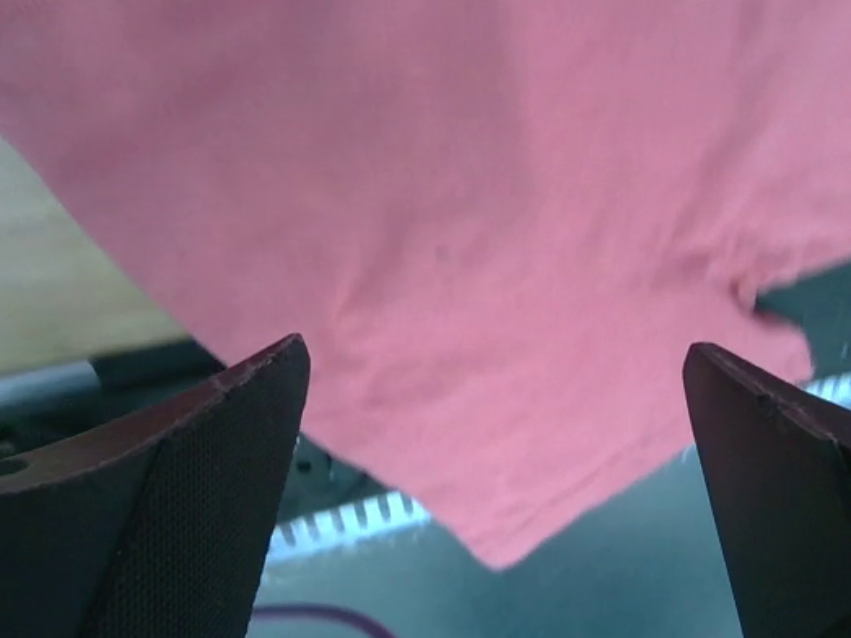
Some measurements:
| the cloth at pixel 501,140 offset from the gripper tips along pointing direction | 104 mm. |
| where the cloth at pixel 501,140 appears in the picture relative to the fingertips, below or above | Above. |
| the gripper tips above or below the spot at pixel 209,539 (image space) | Above. |
